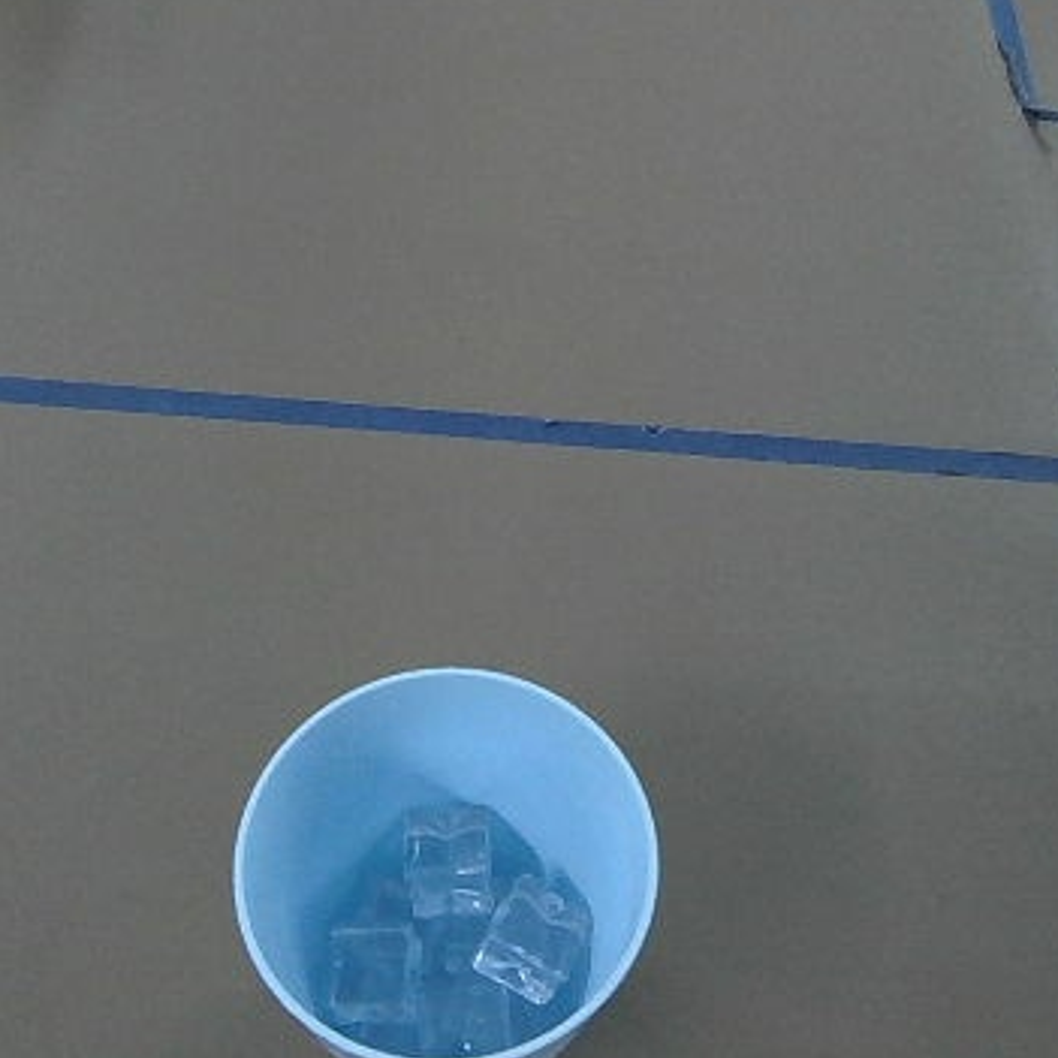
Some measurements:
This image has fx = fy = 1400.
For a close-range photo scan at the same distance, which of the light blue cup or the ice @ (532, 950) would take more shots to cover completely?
the light blue cup
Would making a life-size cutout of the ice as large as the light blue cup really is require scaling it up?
yes
